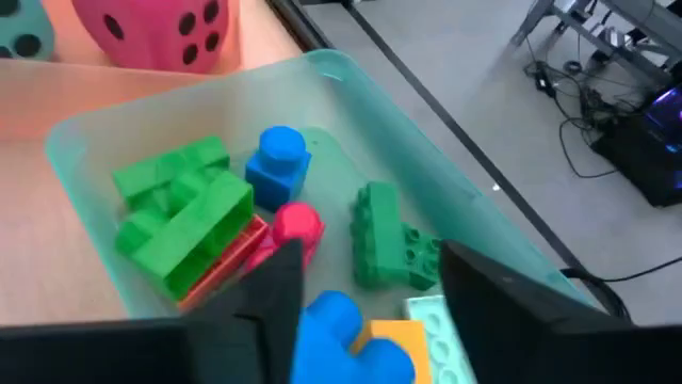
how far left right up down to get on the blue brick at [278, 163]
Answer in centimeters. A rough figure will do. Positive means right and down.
(-5, 0)
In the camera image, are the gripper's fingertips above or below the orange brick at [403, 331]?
above
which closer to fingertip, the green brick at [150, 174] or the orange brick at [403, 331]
orange brick
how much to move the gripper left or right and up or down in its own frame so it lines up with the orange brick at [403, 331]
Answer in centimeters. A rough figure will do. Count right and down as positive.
(2, 7)
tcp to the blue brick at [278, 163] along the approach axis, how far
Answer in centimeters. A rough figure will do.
9
